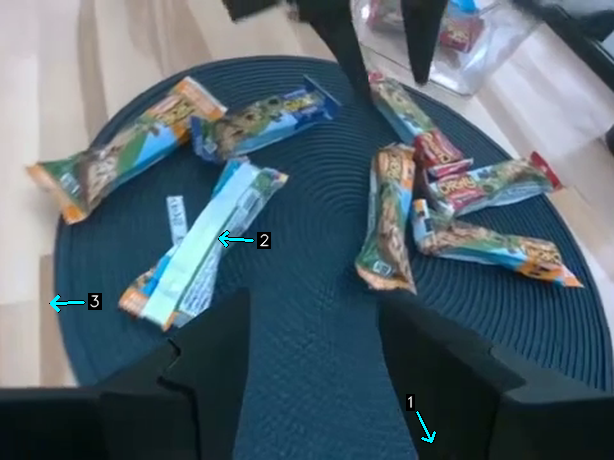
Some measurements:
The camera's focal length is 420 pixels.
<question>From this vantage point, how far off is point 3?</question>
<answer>20.8 centimeters</answer>
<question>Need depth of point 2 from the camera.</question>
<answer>23.1 centimeters</answer>
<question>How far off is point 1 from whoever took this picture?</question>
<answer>8.0 centimeters</answer>
